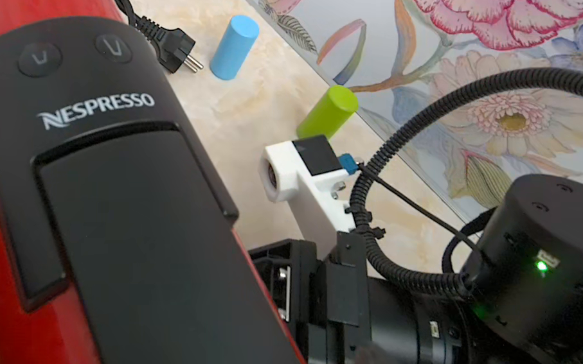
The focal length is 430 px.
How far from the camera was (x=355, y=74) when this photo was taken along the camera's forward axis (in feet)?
1.90

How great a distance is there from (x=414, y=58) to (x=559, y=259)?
1.152 feet

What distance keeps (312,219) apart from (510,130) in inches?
11.91

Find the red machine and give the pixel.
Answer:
[87,217]

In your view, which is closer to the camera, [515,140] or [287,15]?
[515,140]

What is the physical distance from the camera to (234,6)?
19.76 inches

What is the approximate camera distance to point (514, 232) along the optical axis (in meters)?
0.23

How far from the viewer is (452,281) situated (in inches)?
10.35

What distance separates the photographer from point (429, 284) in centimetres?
26.8

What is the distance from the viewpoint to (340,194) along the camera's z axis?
427mm

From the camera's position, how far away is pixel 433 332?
0.26 meters

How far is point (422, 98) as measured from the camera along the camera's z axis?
1.794ft

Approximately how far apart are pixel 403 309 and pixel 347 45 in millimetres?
371

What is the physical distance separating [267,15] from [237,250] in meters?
0.56

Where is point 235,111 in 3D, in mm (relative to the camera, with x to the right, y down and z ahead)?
(-56, -65, 421)

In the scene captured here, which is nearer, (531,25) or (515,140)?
(531,25)

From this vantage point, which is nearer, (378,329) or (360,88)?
(378,329)

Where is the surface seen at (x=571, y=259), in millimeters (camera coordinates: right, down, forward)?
(104, 26, 216)
